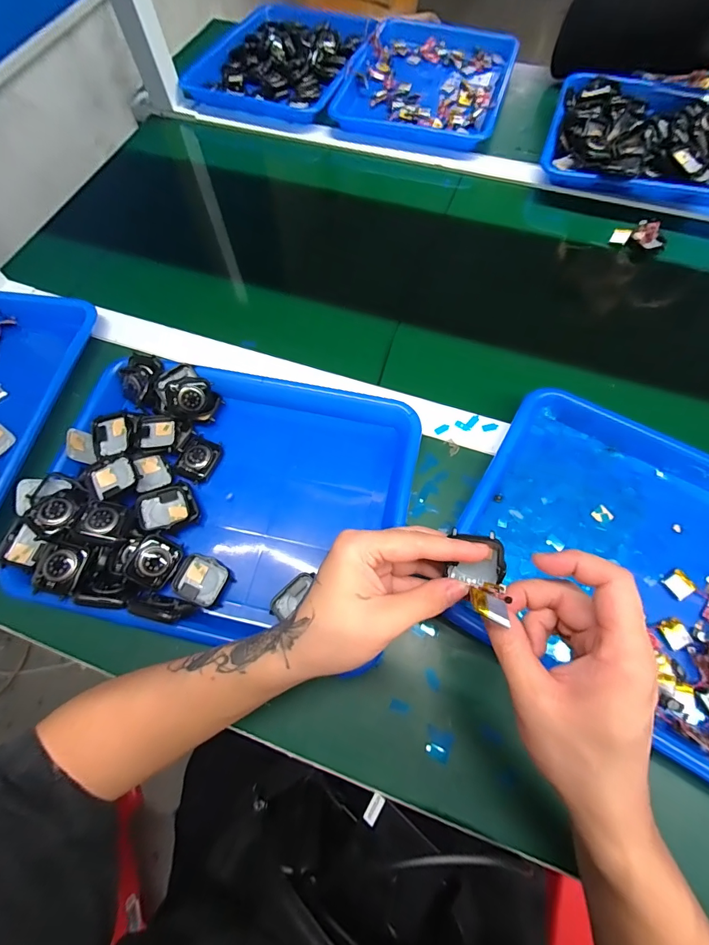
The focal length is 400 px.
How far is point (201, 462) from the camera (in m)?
0.390
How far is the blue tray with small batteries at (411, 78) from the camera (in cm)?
65.1
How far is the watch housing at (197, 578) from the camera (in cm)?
34.9
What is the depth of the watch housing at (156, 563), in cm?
34.3
